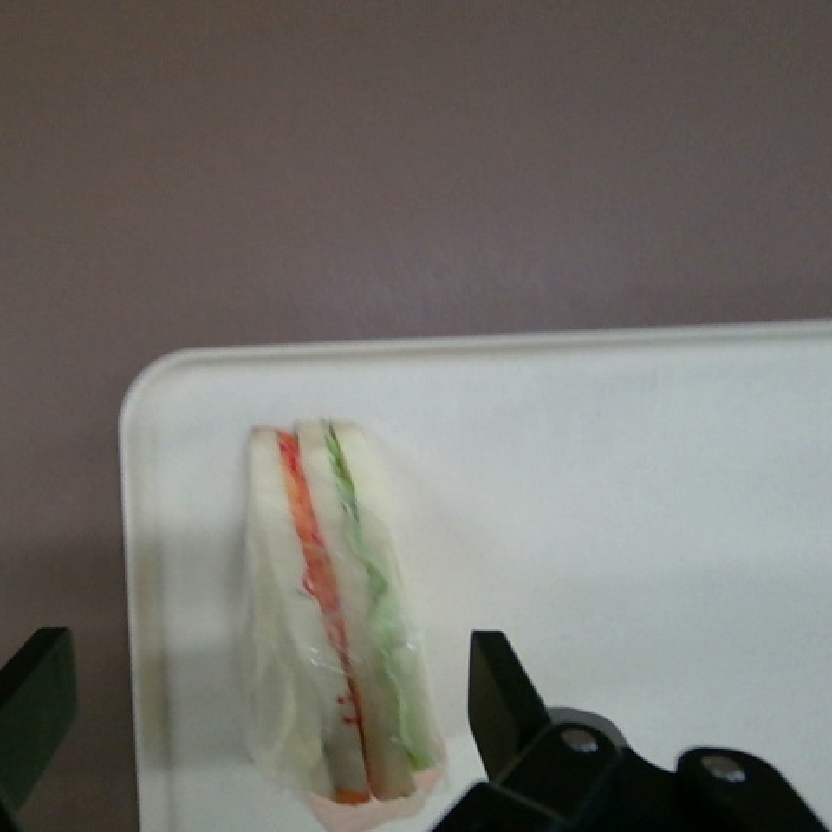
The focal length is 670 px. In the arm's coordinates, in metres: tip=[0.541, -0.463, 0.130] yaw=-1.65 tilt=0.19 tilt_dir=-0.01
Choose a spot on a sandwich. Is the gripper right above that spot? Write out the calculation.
Sandwich: at (331, 607)
Spot straight below the gripper: (299, 559)
Gap right in the image ≈ 0.012 m
Gap up in the image ≈ -0.018 m
Image right, in the arm's axes = (cos(yaw), sin(yaw)) = (cos(-1.65), sin(-1.65)) = (-0.079, -0.997)
Image up, in the arm's axes = (-sin(yaw), cos(yaw)) = (0.997, -0.079)
Move = gap right × image right + gap up × image up = 0.012 × (-0.079, -0.997) + (-0.018) × (0.997, -0.079) = (-0.019, -0.011) m
Goal = tip + move = (0.541, -0.463) + (-0.019, -0.011) = (0.522, -0.474) m
Distance to move = √((-0.019)² + (-0.011)²) = 0.022 m
Lined up (within 0.02 m)? 0.022 ≥ 0.02, so no
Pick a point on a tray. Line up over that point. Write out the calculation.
Tray: at (635, 522)
Spot straight below the gripper: (299, 559)
Gap right in the image ≈ 0.143 m
Gap up in the image ≈ 0.011 m
Image right, in the arm's axes = (cos(yaw), sin(yaw)) = (cos(-1.65), sin(-1.65)) = (-0.079, -0.997)
Image up, in the arm's axes = (-sin(yaw), cos(yaw)) = (0.997, -0.079)
Move = gap right × image right + gap up × image up = 0.143 × (-0.079, -0.997) + 0.011 × (0.997, -0.079) = (0.000, -0.143) m
Goal = tip + move = (0.541, -0.463) + (0.000, -0.143) = (0.541, -0.606) m
Distance to move = √(0.000² + (-0.143)²) = 0.143 m
Lined up before the move (within 0.02 m)? 0.143 ≥ 0.02, so no
